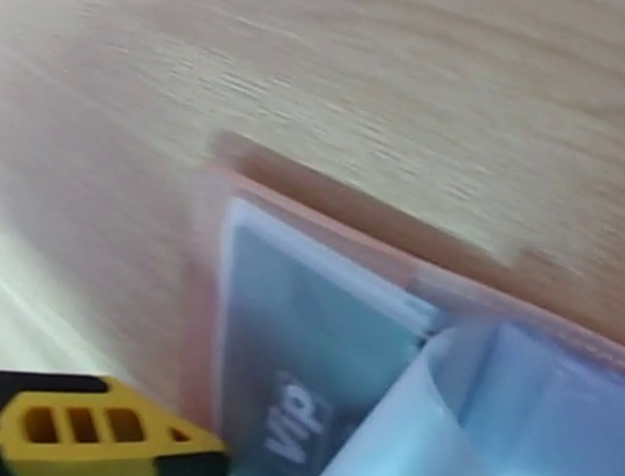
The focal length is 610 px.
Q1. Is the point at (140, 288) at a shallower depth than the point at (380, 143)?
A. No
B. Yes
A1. A. No

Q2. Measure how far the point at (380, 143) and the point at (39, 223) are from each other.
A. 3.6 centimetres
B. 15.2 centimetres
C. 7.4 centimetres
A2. B. 15.2 centimetres

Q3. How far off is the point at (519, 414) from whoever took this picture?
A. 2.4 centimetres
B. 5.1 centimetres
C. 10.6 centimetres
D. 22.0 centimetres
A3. C. 10.6 centimetres

